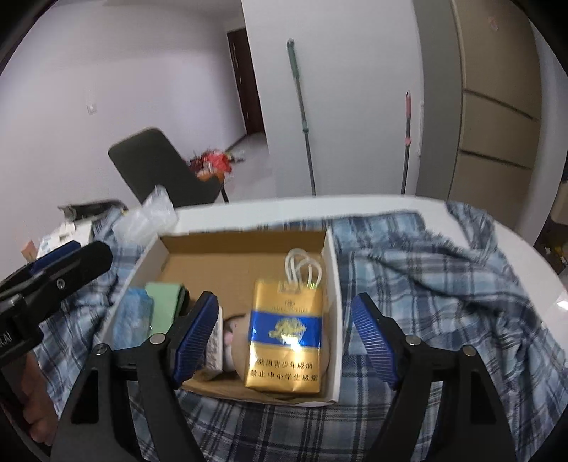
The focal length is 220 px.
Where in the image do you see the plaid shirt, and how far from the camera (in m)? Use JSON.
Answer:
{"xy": [444, 284], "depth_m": 0.183}

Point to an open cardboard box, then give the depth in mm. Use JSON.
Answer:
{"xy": [334, 270], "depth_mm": 198}

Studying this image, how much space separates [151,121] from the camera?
1638mm

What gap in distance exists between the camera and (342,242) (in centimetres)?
28.5

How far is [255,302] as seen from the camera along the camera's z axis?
159mm

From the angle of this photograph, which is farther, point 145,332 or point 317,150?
point 317,150

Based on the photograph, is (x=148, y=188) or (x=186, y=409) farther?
(x=148, y=188)

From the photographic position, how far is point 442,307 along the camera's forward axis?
0.17 meters

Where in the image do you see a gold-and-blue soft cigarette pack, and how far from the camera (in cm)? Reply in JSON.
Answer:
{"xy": [286, 336], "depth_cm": 14.3}

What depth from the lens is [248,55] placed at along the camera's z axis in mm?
2745

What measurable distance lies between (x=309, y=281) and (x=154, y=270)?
0.21 m

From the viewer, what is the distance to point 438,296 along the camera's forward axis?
192mm

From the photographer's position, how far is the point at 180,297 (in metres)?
0.21

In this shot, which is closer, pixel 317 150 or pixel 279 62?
pixel 279 62

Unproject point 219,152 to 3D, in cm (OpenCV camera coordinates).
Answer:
(-71.7, -96.0, 227.5)

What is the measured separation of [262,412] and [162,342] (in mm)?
133

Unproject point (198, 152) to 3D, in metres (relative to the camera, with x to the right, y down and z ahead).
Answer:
(-1.077, -1.083, 2.486)

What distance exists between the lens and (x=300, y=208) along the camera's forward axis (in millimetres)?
366

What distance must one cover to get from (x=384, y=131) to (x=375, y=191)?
0.40 m

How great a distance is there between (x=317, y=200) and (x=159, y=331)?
315mm

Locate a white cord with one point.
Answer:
(300, 263)
